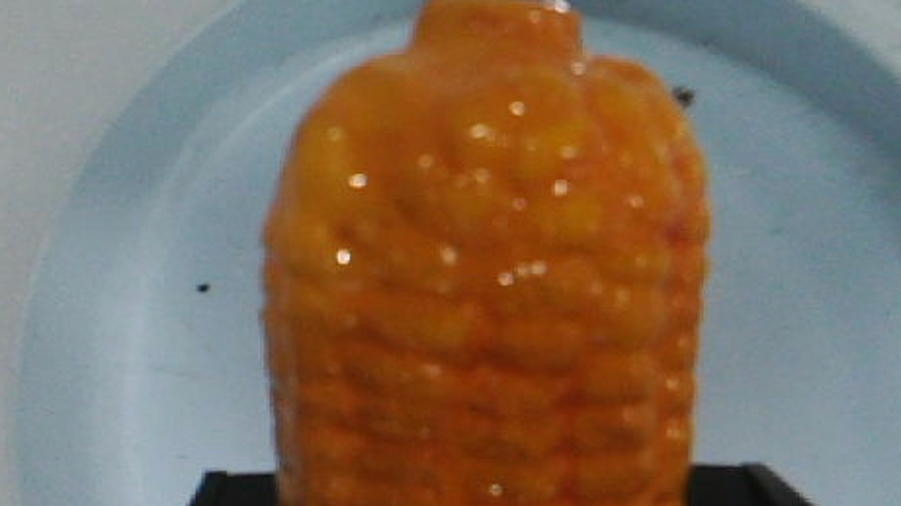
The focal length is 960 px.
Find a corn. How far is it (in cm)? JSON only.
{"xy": [487, 225], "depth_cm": 8.0}
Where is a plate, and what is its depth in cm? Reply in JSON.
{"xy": [882, 362], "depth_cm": 16.5}
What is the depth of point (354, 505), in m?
0.086
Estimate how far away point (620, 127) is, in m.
0.084
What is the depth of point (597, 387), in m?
0.085
